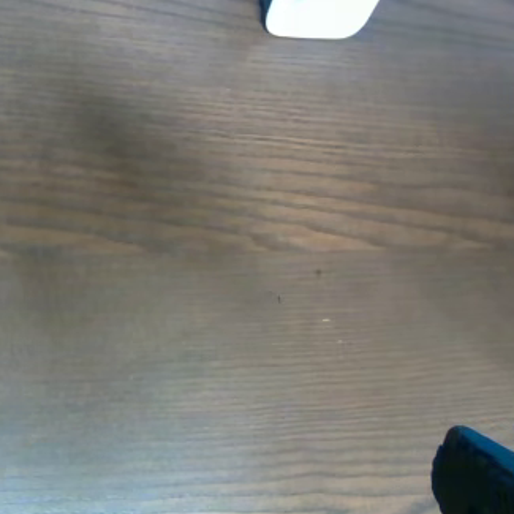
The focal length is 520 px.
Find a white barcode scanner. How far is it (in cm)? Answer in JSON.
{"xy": [304, 18], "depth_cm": 41.0}
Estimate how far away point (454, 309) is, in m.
0.398
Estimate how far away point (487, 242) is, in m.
0.421
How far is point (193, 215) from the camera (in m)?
0.370
